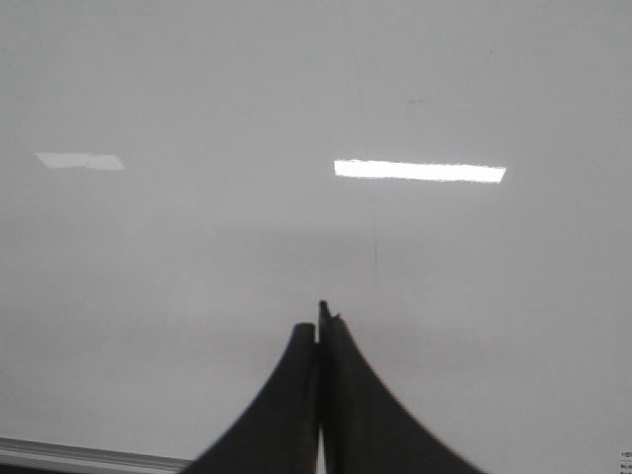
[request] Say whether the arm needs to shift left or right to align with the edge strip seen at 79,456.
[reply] left
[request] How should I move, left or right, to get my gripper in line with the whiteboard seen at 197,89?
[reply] left
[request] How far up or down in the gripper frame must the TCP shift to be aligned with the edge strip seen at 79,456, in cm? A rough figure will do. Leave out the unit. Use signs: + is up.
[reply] -20
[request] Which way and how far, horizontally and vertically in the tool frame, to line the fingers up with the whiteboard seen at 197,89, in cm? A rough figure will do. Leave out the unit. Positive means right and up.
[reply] -8, 4
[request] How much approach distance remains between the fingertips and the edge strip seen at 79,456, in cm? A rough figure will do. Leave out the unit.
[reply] 17
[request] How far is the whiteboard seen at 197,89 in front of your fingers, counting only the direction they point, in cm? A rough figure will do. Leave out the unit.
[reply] 23
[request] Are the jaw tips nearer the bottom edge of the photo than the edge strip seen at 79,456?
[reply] no
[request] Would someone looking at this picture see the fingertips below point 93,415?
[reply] no
